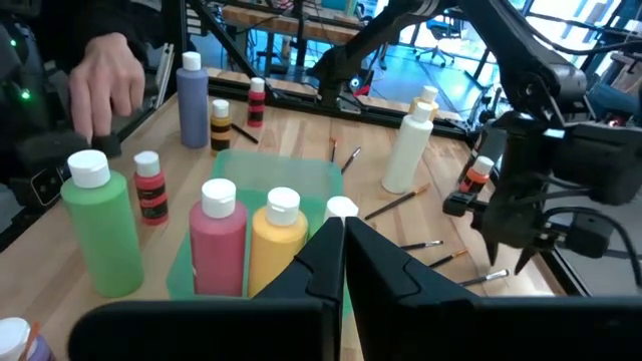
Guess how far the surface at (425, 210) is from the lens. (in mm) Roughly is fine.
568

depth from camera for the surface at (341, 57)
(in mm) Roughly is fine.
712

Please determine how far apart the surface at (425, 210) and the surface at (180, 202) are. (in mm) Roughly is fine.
401

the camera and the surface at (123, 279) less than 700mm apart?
yes

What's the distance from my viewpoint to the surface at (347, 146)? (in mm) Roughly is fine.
703

